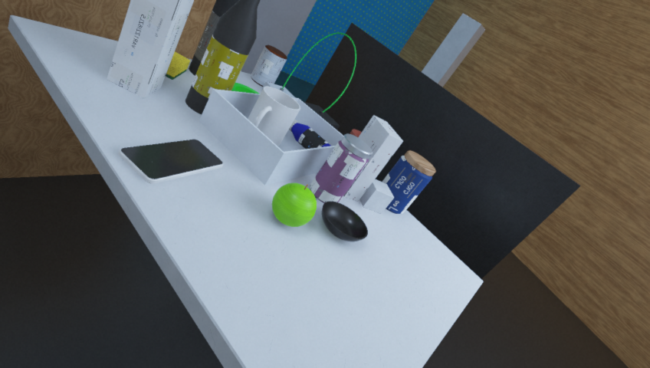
What's the camera depth reading for the spot at pixel (200, 310) (centimetres)? Digits only. 40.8
What's the camera depth reading for the bottle at (306, 136) (centimetres)? Digits only. 88.4
What's the camera depth reading for the spot at pixel (192, 67) (centimetres)? Digits only. 90.5
What's the camera depth reading for the mug at (274, 113) (centimetres)? Digits only. 74.1
